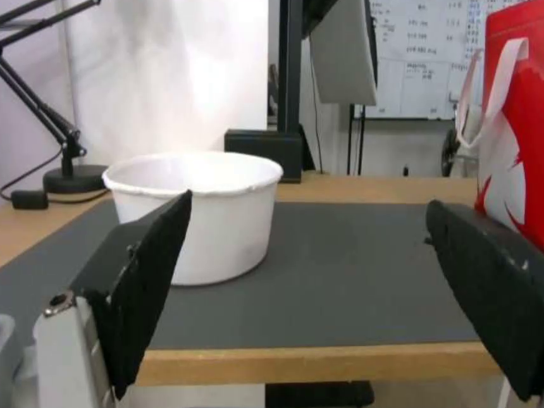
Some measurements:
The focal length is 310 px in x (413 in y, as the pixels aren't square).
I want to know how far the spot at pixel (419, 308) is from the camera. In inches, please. Estimated at 12.8 inches.
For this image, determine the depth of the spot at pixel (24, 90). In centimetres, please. It's 68.3 centimetres away.
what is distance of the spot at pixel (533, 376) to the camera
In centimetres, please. Depth: 7.3 centimetres.
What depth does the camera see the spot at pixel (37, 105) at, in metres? The depth is 0.692 metres.
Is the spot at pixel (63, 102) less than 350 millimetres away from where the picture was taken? no
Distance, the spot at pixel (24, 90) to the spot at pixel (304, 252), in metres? They're about 0.674 metres apart.
